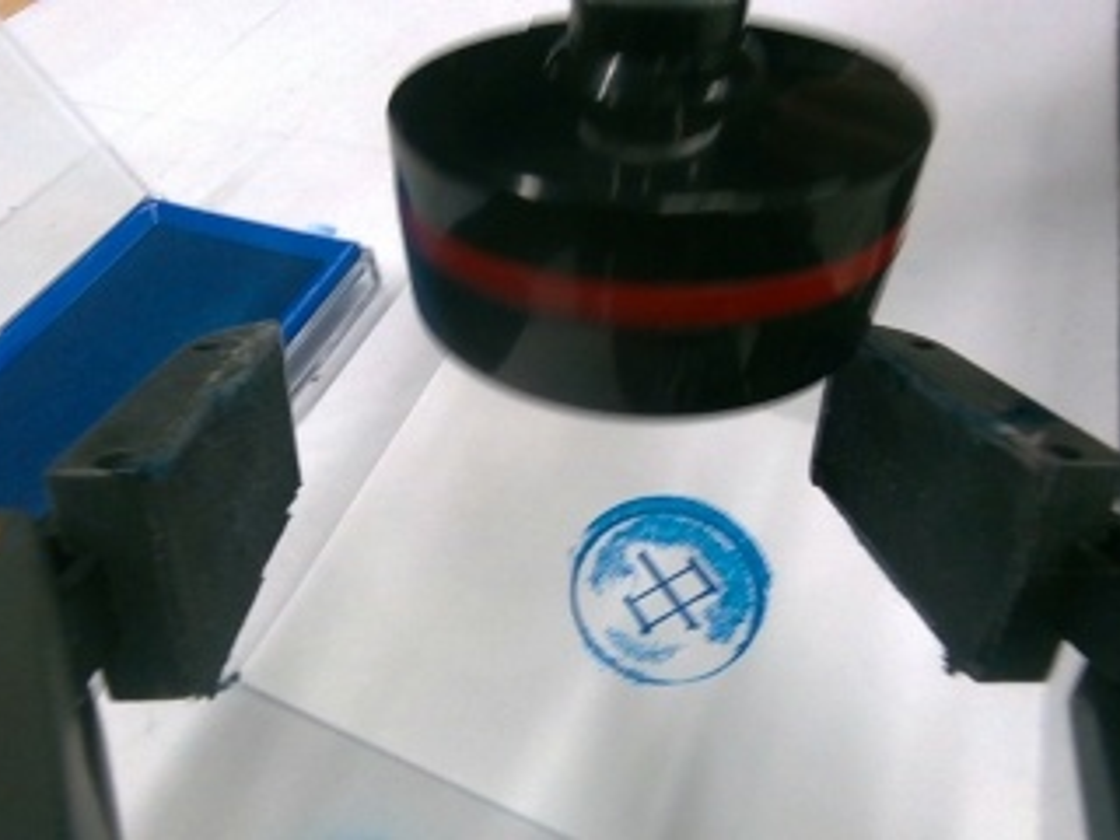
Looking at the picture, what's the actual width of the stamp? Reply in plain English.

The breadth of the stamp is about 1.6 inches.

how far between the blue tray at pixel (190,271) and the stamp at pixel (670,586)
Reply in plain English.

In the real scene, the blue tray at pixel (190,271) and the stamp at pixel (670,586) are separated by 6.5 inches, point to point.

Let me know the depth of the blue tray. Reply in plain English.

The estimated depth of the blue tray from the camera is 8.8 inches.

